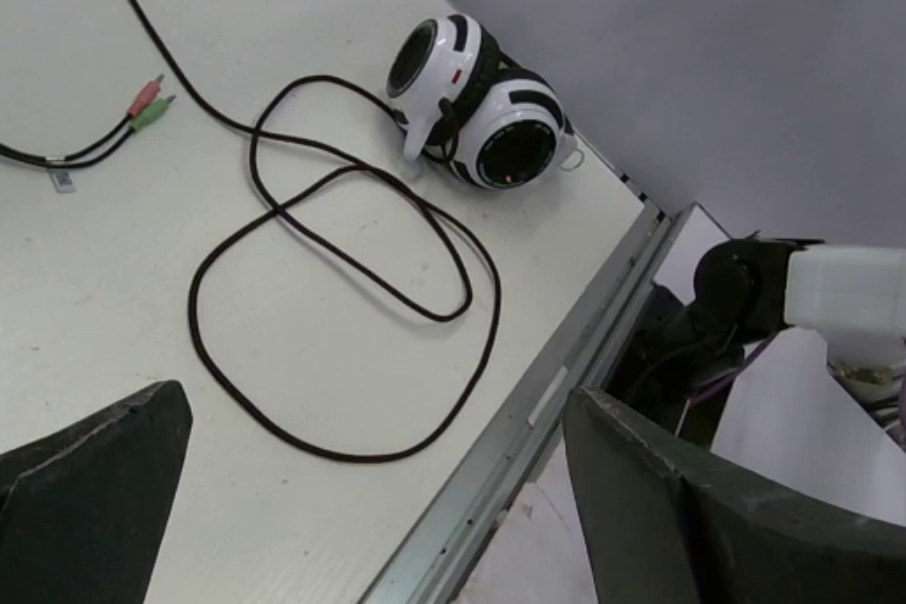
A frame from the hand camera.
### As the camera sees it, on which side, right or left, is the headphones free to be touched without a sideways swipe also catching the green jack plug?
right

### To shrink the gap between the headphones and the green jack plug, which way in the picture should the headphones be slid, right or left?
left

